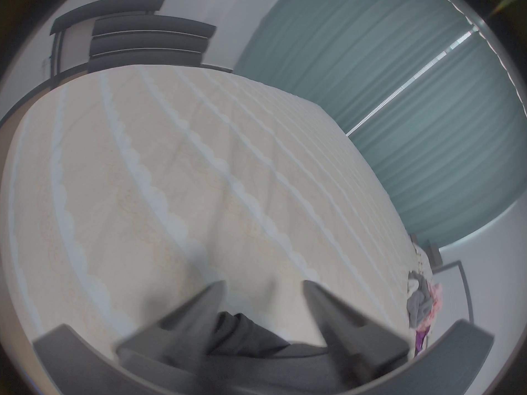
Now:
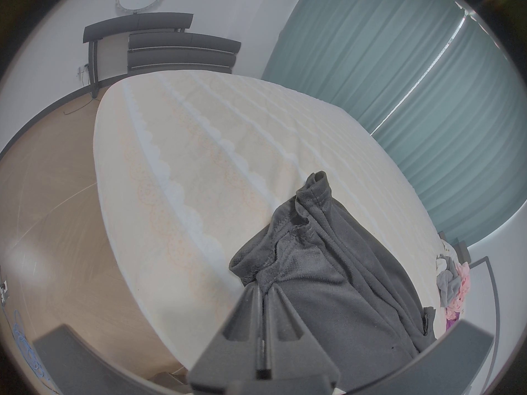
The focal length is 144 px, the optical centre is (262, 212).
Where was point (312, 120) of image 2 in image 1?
[271, 130]
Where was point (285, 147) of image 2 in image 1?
[190, 219]
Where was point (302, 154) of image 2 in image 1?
[224, 226]
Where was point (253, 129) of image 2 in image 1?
[134, 190]
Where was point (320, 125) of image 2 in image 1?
[281, 137]
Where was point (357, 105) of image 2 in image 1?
[336, 102]
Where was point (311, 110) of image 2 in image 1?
[275, 112]
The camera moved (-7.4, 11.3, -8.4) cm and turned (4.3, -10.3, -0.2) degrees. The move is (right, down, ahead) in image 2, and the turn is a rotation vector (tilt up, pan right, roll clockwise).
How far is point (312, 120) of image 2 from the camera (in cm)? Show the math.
Same point in image 1: (271, 130)
Lens distortion: too large to triangulate
Depth by eye: about 34.7 cm
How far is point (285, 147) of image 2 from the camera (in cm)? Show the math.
Same point in image 1: (190, 219)
Lens distortion: too large to triangulate
Depth by eye: about 20.6 cm
